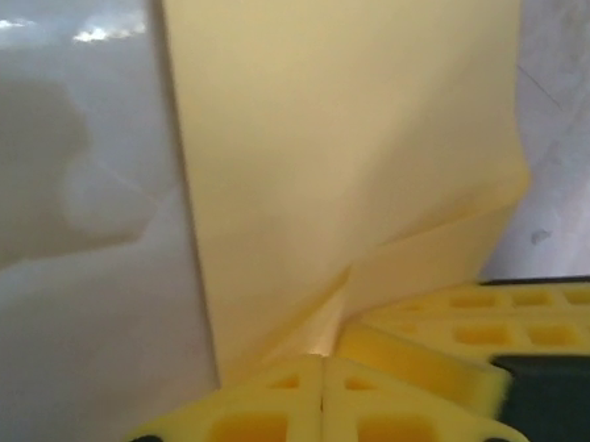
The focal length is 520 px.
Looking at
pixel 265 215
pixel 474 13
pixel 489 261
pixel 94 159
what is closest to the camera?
pixel 94 159

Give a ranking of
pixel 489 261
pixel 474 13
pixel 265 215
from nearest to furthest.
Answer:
1. pixel 265 215
2. pixel 474 13
3. pixel 489 261

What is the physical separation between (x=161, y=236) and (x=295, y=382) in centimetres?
3.1

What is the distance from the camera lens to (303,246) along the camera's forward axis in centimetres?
9.9

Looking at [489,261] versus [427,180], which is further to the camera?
[489,261]

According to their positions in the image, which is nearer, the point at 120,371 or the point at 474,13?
the point at 120,371

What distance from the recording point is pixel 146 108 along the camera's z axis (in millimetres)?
72

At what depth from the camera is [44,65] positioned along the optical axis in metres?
0.06

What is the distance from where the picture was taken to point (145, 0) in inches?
2.64

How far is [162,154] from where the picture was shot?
0.07 metres

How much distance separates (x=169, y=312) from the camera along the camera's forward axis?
0.277ft

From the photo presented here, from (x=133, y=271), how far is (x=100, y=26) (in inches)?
1.36

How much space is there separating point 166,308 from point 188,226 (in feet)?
0.04

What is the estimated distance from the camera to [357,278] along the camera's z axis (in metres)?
0.11

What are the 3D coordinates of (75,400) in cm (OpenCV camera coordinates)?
(-3.2, 2.6, 7.8)

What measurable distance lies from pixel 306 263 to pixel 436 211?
41 mm

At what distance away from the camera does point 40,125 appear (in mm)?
64

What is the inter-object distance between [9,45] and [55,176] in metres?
0.02

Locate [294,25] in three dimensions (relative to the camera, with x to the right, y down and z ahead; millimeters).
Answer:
(0, -32, 83)

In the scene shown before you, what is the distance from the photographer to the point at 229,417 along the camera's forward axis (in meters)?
0.07

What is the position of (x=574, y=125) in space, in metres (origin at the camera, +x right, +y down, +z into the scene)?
(0.091, -0.031, 0.162)

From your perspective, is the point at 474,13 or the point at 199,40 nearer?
the point at 199,40

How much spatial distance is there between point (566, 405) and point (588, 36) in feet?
0.41
